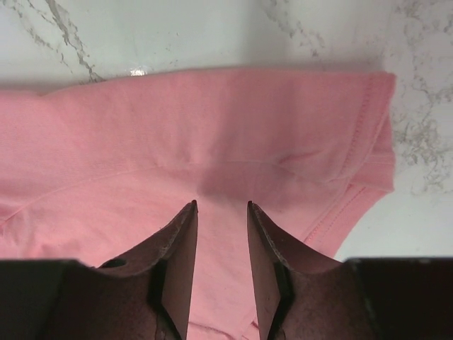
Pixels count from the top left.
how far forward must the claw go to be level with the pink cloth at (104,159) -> 24 millimeters.
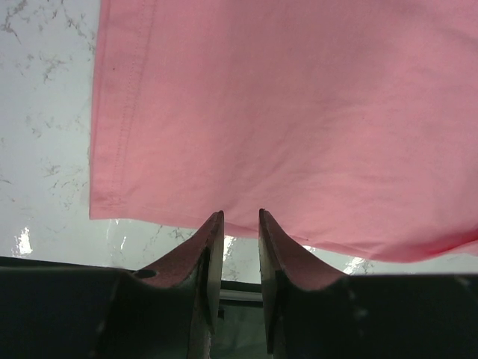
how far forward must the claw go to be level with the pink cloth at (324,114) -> 96 millimeters.
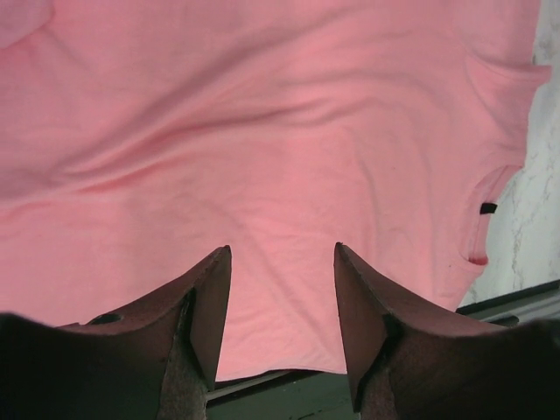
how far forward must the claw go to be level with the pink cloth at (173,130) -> 139 millimeters.
